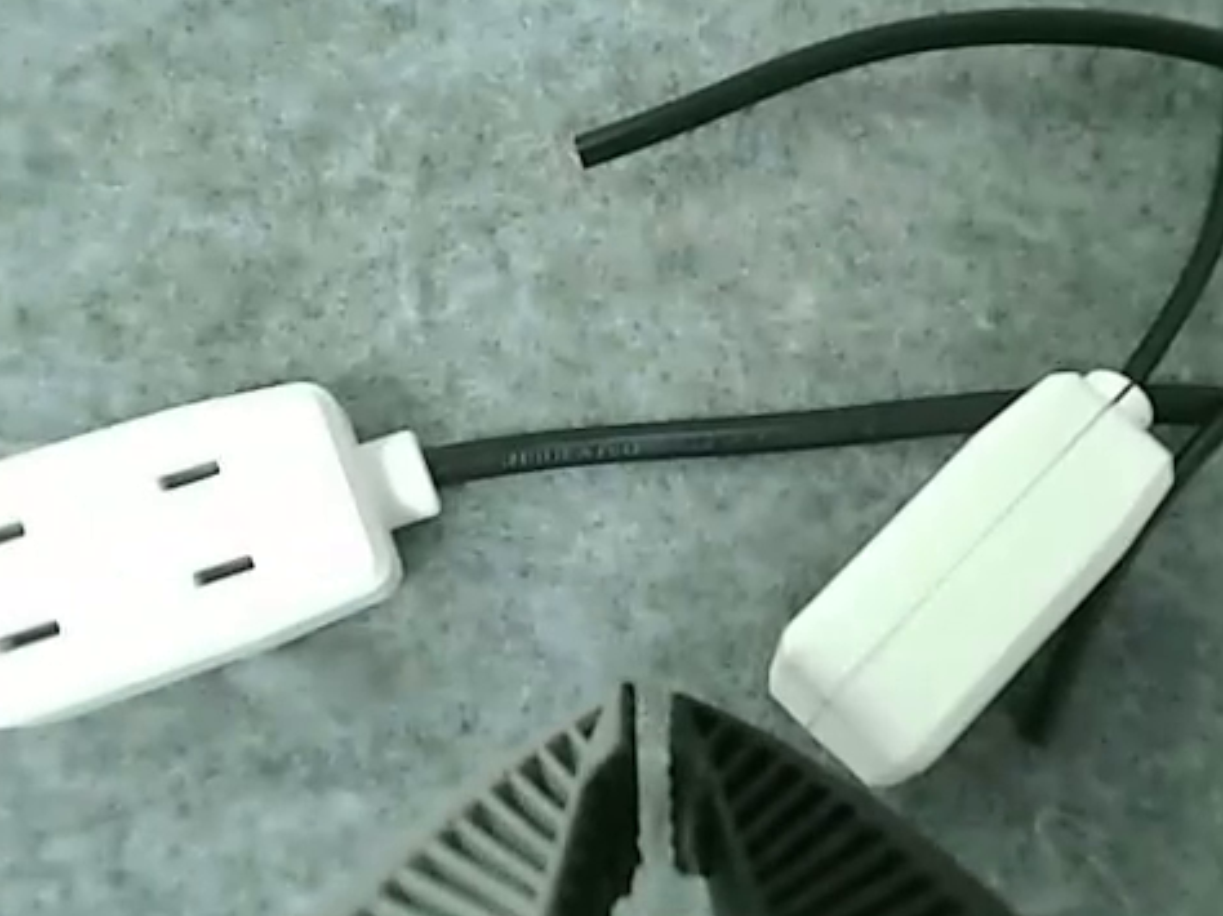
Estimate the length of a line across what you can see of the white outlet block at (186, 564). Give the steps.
Actual size ≈ 3.1 cm
Endpoints: (141, 418), (218, 667)
Size in pixels = sqrt((218 - 141)^2 + (667 - 418)^2) = 261 px
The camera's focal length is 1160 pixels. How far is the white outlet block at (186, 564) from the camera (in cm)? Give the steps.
Depth = focal length * actual size / size in pixels = 1160 * 3.1 / 261 = 13.8 cm
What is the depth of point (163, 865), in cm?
15.3
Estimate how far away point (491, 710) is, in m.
0.155
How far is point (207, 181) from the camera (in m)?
0.163
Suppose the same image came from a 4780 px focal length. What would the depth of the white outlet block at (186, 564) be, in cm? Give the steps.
Depth = focal length * actual size / size in pixels = 4780 * 3.1 / 261 = 56.8 cm
